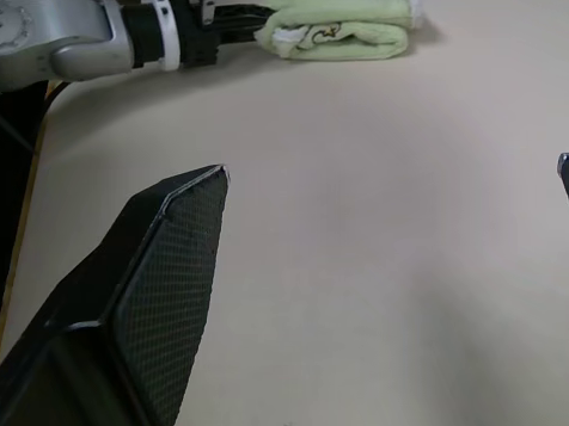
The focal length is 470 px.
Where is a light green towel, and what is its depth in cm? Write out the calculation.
Position in the image: (329, 18)
Endpoints: (276, 13), (419, 25)
Apparent size = √((419 - 276)² + (25 - 13)²) = 144 px
Physical size ≈ 13.2 cm
Depth = focal length · physical size / apparent size = 470 · 13.2 / 144 = 43.1 cm
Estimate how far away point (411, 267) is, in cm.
23.3
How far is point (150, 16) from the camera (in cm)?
37.9
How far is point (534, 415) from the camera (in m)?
0.167
